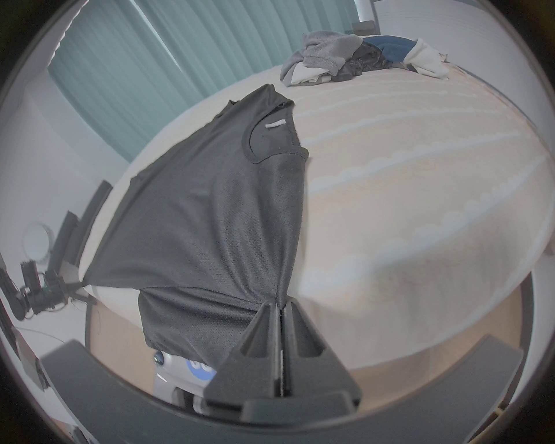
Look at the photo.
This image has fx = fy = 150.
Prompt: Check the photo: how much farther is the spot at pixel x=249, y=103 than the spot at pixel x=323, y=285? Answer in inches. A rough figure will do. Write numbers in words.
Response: six inches

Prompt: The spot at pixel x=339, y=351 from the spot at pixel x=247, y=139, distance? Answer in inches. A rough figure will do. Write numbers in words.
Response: ten inches

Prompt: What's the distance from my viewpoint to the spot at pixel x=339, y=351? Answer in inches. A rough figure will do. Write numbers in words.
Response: three inches

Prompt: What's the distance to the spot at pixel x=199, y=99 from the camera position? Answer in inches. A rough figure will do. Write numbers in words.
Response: forty-six inches

